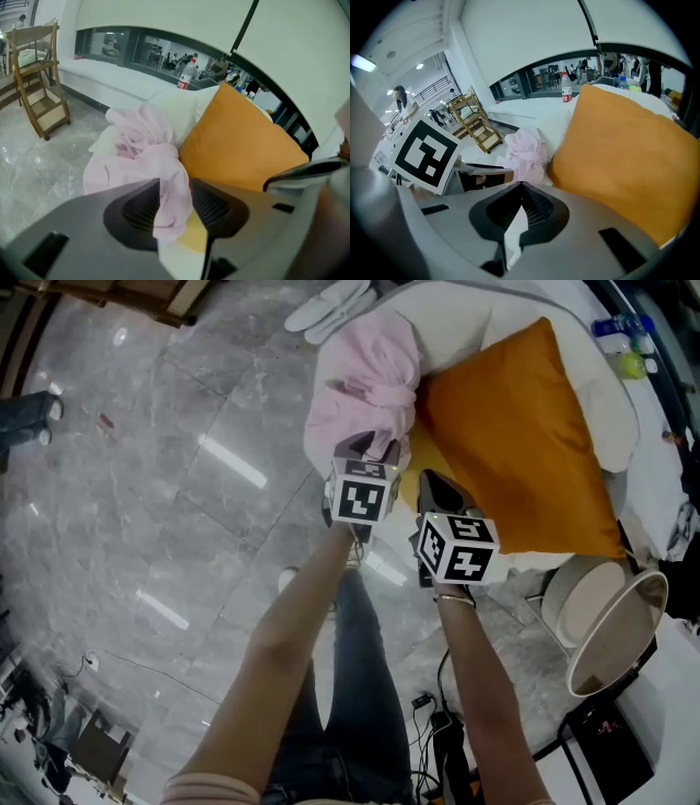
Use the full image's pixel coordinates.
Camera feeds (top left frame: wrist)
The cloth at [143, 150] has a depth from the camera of 8 in.
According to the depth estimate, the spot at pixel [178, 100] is 13 in from the camera.
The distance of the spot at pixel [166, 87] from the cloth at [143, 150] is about 22 in.
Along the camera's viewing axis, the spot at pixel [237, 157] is 9 in out.
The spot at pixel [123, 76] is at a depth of 22 in.
